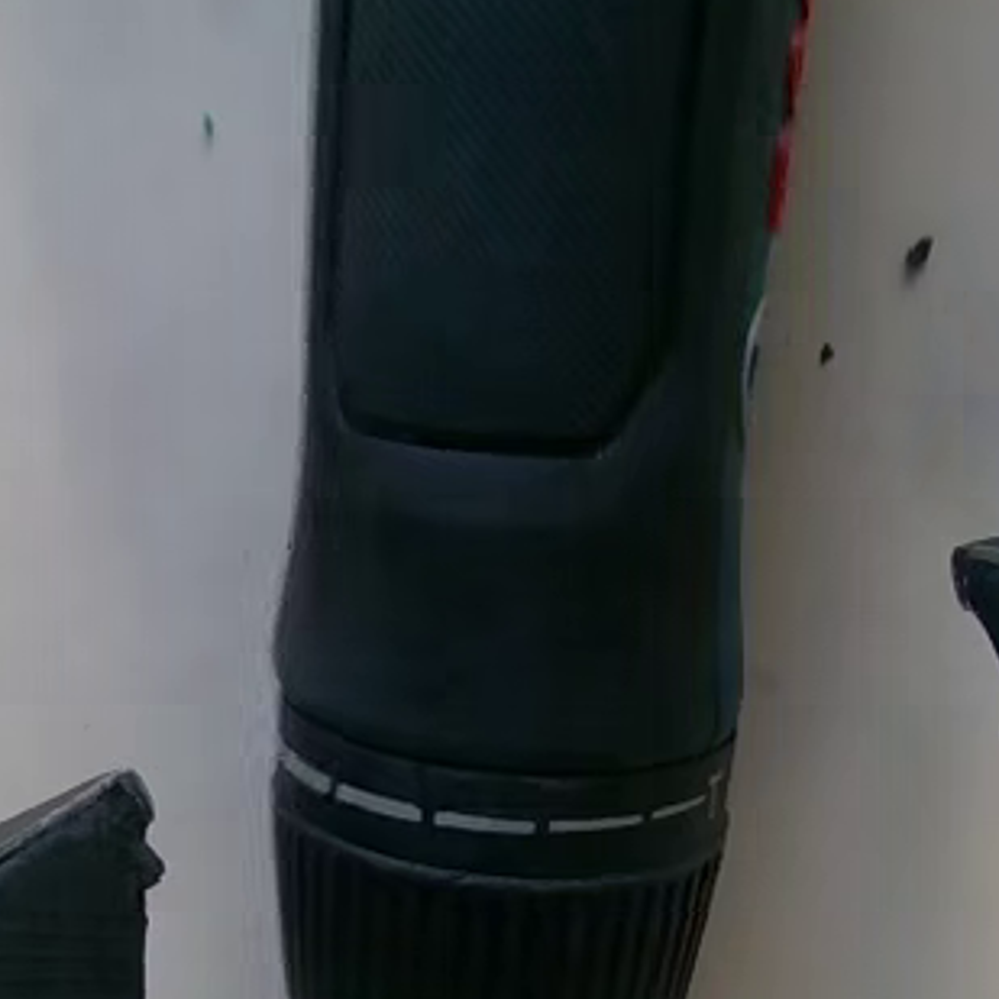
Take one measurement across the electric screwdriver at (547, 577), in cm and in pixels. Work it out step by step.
Actual span ~ 3.8 cm
Edges: (290, 557), (738, 592)
Span in pixels = sqrt((738 - 290)**2 + (592 - 557)**2) = 449 px
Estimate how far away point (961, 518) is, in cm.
12.7
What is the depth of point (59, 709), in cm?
16.4
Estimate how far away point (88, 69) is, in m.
0.134
